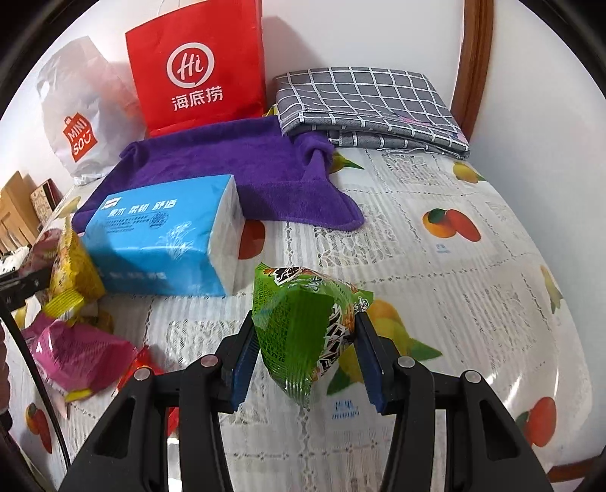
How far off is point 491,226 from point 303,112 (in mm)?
290

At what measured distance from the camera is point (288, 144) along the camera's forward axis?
12.08 inches

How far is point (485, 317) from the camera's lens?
15.5cm

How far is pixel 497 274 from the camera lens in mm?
181

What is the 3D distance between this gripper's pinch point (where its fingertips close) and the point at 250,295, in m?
0.063

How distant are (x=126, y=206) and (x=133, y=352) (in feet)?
0.401

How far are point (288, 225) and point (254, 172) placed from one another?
103 mm

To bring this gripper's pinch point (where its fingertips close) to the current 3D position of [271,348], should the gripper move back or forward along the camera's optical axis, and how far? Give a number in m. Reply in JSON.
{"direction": "back", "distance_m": 0.043}

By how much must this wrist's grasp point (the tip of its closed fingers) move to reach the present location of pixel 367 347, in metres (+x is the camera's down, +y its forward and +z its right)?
(-0.001, -0.045, 0.022)

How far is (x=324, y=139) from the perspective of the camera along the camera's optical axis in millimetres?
266

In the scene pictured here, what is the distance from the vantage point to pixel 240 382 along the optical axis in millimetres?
71

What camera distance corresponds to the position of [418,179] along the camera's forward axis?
0.921 ft

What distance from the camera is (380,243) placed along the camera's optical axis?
206 millimetres

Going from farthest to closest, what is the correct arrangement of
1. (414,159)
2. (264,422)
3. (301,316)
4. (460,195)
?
(414,159) → (460,195) → (264,422) → (301,316)

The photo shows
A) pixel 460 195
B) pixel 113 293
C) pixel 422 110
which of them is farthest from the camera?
pixel 422 110

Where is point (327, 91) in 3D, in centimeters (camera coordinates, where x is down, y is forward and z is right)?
(-30.1, 34.3, 3.5)

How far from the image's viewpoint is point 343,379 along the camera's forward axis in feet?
0.437

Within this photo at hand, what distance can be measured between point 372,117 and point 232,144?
21.9 centimetres

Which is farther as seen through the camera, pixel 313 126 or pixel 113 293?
pixel 313 126

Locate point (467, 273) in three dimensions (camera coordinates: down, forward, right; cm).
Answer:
(1.5, 18.4, 15.2)

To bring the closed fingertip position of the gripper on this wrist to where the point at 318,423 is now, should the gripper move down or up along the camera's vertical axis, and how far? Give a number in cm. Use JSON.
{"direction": "down", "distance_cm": 6.4}

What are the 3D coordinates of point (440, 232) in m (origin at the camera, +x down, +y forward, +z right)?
(-0.027, 0.216, 0.139)

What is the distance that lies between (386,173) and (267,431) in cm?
30.4

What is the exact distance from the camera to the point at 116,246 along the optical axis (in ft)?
0.429

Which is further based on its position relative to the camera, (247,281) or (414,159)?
(414,159)

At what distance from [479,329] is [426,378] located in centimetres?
13.6

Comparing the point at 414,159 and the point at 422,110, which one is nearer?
the point at 414,159
